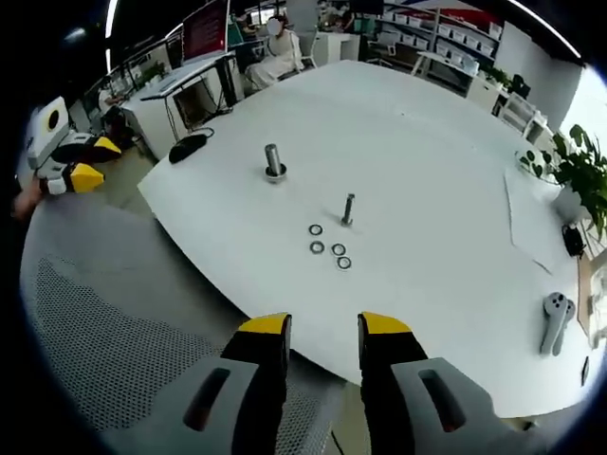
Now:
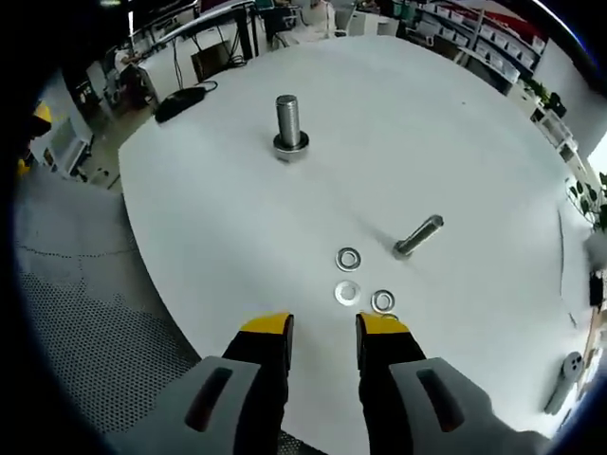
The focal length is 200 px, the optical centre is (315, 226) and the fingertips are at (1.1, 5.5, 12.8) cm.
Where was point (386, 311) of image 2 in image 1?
[341, 255]
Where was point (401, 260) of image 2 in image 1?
[346, 227]
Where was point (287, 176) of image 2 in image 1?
[274, 193]
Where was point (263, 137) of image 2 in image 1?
[255, 170]
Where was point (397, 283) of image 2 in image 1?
[347, 240]
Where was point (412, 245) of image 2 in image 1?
[349, 216]
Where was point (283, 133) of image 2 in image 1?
[271, 166]
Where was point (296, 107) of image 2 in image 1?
[276, 150]
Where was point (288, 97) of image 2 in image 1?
[272, 145]
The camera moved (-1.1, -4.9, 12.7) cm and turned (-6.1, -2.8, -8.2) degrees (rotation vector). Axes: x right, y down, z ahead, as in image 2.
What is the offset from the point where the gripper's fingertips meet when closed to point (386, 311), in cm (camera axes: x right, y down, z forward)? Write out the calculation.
In image 1: (341, 255)
Lens distortion: too large to triangulate
Depth ≈ 13.6 cm
Right of the camera ≈ 5.4 cm
Down from the camera ≈ 6.5 cm
Offset = (right, down, depth) - fingertips = (5.4, 6.5, 13.6) - (1.1, 5.5, 12.8) = (4.3, 1.0, 0.8) cm
Is that point where the fingertips would close? maybe
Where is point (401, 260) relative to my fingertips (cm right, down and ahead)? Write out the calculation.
In image 1: (346, 227)
Lens distortion: small
With the camera's turn undone = (346, 227) rotated by (6.1, 2.8, 8.2) degrees = (357, 211)
Shift in y = 211 - 260 = -49 px
Pixels from centre = 211 - 226 = -15 px
Depth = (focal length * move down - pixels from centre * move ahead) / shift = (200 * (-4.9) - (-15) * 12.7) / (-49) = (-980 - (-190.5)) / (-49) = -789.5 / (-49) = 16.1 cm
Right of the camera ≈ 7.5 cm
Down from the camera ≈ 2.9 cm
Offset = (right, down, depth) - fingertips = (7.5, 2.9, 16.1) - (1.1, 5.5, 12.8) = (6.4, -2.6, 3.3) cm
Is that point where the fingertips would close? no
